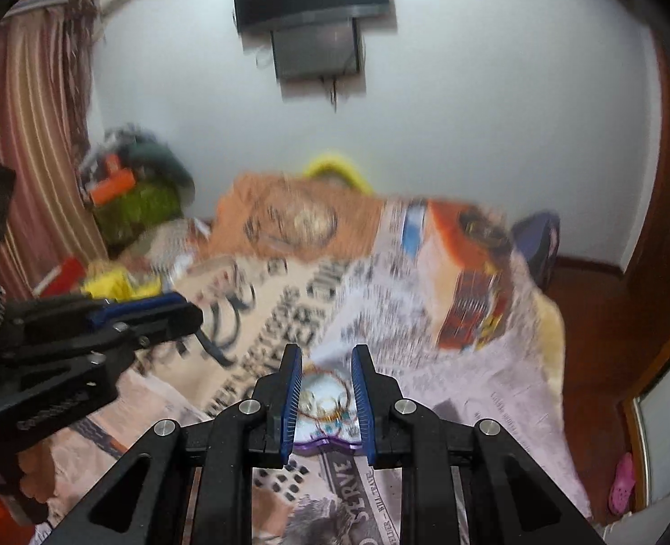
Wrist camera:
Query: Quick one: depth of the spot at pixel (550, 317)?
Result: 39.0 cm.
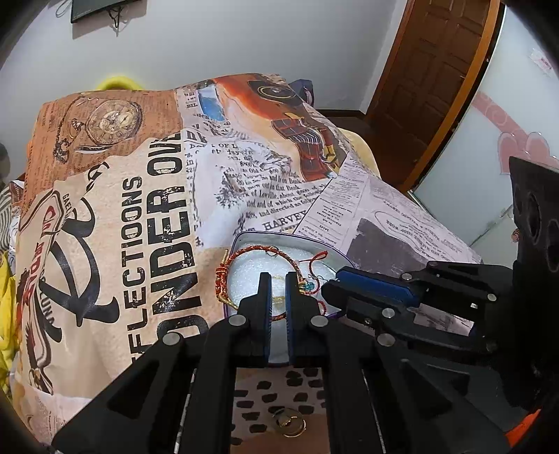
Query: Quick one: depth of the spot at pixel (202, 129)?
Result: 33.2 cm.
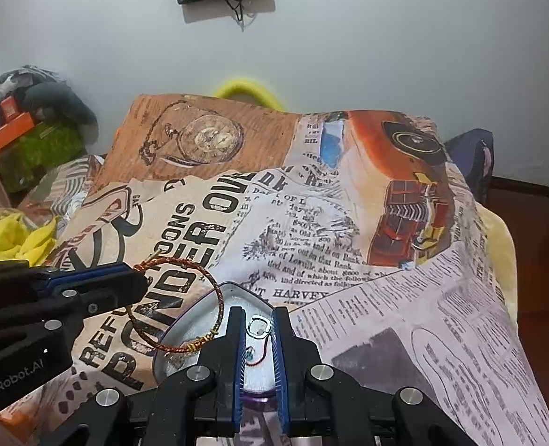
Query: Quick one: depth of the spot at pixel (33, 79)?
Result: 104.9 cm.
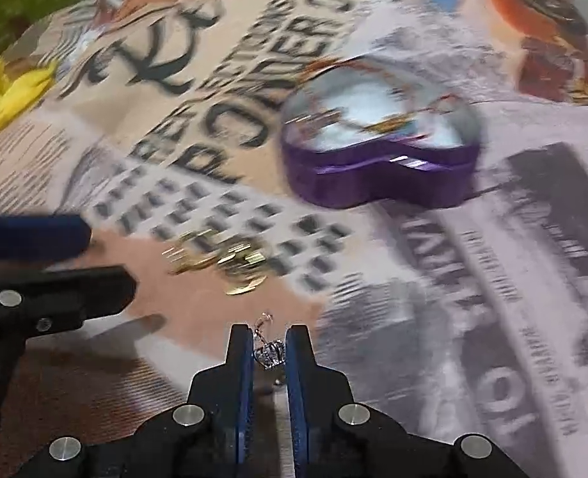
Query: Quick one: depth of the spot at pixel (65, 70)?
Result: 54.5 cm.
